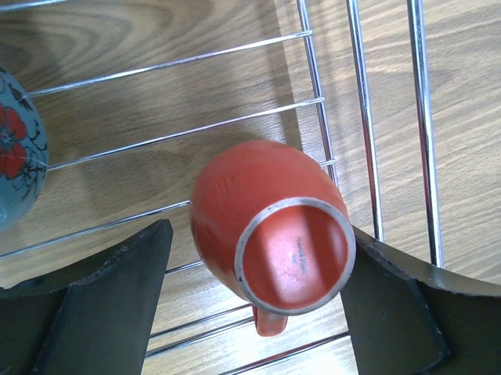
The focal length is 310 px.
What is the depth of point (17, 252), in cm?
15.3
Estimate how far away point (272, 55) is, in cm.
15.6
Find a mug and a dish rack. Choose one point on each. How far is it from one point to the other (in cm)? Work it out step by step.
Mug: at (272, 230), depth ~ 8.9 cm
Dish rack: at (425, 105), depth ~ 8.7 cm
Gap in the image plane ~ 5.7 cm
Depth gap = 8.9 - 8.7 = 0.2 cm
Distance = sqrt(gap in the image plane**2 + depth gap**2) = sqrt(5.7**2 + 0.2**2) = 5.7 cm
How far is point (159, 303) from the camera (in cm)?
17.5
